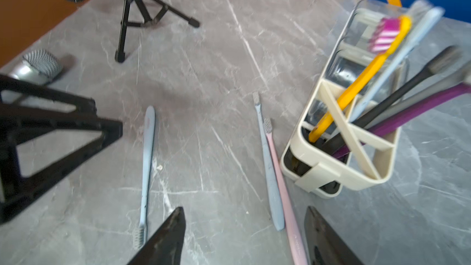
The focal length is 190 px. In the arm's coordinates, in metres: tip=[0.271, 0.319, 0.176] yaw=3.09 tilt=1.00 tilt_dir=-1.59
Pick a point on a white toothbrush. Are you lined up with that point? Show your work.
White toothbrush: at (434, 15)
Where the gripper would land, going straight down: (252, 223)
Offset right in the picture: about 0.117 m
Offset up in the picture: about 0.102 m
Picture right, in the arm's axes = (cos(yaw), sin(yaw)) = (cos(3.09), sin(3.09)) = (-0.999, 0.052)
Picture up, in the arm's axes = (-sin(yaw), cos(yaw)) = (-0.052, -0.999)
Move = offset right * picture right + offset up * picture up = 0.117 * (-0.999, 0.052) + 0.102 * (-0.052, -0.999) = (-0.122, -0.096) m
New position = tip + move = (0.271, 0.319) + (-0.122, -0.096) = (0.149, 0.223) m
Distance to move = sqrt((-0.122)^2 + (-0.096)^2) = 0.155 m
Lined up (within 0.02 m)? 0.155 >= 0.02, so no
